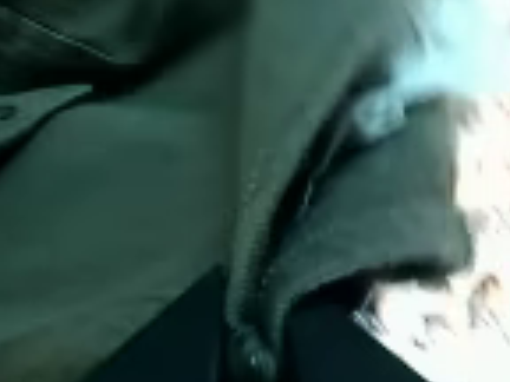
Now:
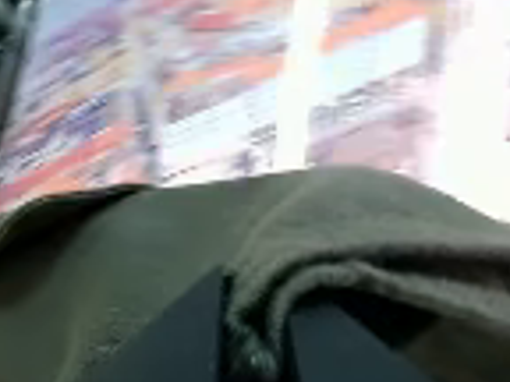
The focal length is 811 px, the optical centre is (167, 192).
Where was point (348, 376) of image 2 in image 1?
on the gripper
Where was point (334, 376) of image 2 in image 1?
on the gripper
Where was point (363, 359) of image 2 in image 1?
on the gripper
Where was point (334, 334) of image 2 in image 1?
on the gripper
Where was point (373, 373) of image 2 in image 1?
on the gripper
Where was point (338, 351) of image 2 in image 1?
on the gripper
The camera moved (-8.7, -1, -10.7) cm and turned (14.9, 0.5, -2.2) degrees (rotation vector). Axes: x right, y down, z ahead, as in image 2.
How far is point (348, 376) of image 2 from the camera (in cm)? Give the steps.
Same point in image 1: it moves with the camera, so can't triangulate
Depth ≈ 11.6 cm
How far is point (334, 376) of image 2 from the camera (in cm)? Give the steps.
Same point in image 1: it moves with the camera, so can't triangulate
Depth ≈ 11.7 cm
